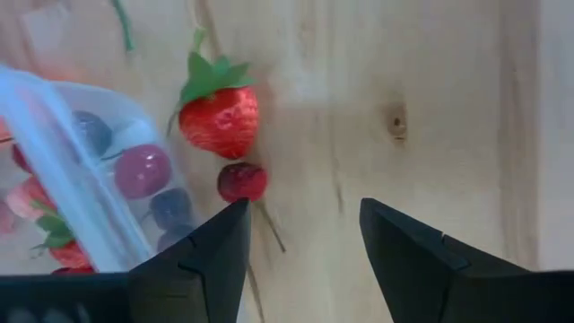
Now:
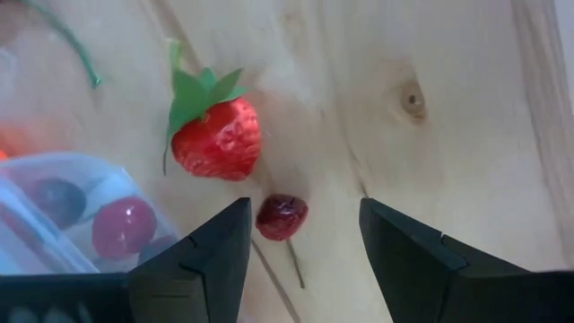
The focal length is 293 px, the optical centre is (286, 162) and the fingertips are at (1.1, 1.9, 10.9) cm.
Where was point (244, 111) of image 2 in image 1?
[245, 100]
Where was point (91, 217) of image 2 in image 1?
[114, 156]
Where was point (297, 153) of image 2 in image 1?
[286, 146]
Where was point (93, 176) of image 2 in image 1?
[124, 118]
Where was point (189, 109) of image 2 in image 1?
[199, 88]
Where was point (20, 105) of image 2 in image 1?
[65, 51]
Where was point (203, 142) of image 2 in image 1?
[204, 117]
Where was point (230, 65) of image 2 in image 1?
[244, 58]
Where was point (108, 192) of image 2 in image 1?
[132, 137]
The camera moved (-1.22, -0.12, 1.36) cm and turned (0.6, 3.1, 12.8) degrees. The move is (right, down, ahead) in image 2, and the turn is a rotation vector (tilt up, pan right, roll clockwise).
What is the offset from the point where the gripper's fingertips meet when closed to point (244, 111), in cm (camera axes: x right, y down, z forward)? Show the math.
In image 1: (245, 100)
Lens distortion: small
Corrected for the turn = (245, 100) rotated by (-0.6, -3.1, -12.8) degrees = (216, 115)
Shift in x = 216 - 244 = -28 px
Pixels from centre = 216 - 286 = -70 px
Depth = (focal length * move right - pixels from centre * move ahead) / shift = (293 * (-1.22) - (-70) * 1.36) / (-28) = (-357.46 - (-95.2)) / (-28) = -262.26 / (-28) = 9.4 cm
Right of the camera = (x - centre x) * depth / focal length = (244 - 286) * 9.4 / 293 = -1.3 cm
Down from the camera = (y - centre y) * depth / focal length = (111 - 162) * 9.4 / 293 = -1.6 cm
Offset = (right, down, depth) - fingertips = (-1.3, -1.6, 9.4) - (1.1, 1.9, 10.9) = (-2.4, -3.5, -1.5) cm
Between the fingers? no
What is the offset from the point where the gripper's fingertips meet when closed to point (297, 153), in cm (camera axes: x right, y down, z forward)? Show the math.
In image 1: (286, 146)
Lens distortion: small
Corrected for the turn = (286, 146) rotated by (-0.6, -3.1, -12.8) degrees = (267, 151)
Shift in x = 267 - 297 = -30 px
Pixels from centre = 267 - 286 = -19 px
Depth = (focal length * move right - pixels from centre * move ahead) / shift = (293 * (-1.22) - (-19) * 1.36) / (-30) = (-357.46 - (-25.84)) / (-30) = -331.62 / (-30) = 11.1 cm
Right of the camera = (x - centre x) * depth / focal length = (297 - 286) * 11.1 / 293 = 0.4 cm
Down from the camera = (y - centre y) * depth / focal length = (153 - 162) * 11.1 / 293 = -0.3 cm
Offset = (right, down, depth) - fingertips = (0.4, -0.3, 11.1) - (1.1, 1.9, 10.9) = (-0.7, -2.2, 0.2) cm
Between the fingers? no
